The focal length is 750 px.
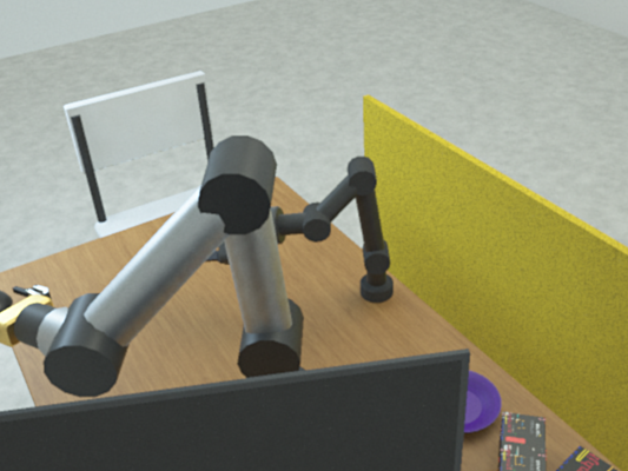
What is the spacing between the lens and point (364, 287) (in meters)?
1.534

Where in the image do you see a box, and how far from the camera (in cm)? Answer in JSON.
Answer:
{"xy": [524, 453], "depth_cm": 113.1}

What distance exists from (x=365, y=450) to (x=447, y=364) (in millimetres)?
153

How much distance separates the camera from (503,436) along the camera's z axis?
3.808 feet

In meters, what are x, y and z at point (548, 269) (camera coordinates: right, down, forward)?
(0.503, 0.072, 1.602)

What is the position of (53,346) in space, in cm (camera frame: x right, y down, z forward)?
(-35.5, 15.2, 103.8)

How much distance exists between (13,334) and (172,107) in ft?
4.126

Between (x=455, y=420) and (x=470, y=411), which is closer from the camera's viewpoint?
(x=455, y=420)

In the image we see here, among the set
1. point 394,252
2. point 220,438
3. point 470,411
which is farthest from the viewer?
point 394,252

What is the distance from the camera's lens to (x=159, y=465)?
850mm

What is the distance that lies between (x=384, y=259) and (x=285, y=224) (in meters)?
0.220

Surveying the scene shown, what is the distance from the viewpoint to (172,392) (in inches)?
31.13

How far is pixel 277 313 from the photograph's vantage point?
118.1 centimetres

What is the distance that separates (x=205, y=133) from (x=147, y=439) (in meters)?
1.649

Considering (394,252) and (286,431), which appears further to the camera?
(394,252)

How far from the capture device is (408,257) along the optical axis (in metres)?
2.110

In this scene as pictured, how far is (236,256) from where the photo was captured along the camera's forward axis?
111.5 cm

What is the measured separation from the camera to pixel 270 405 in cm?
81.8
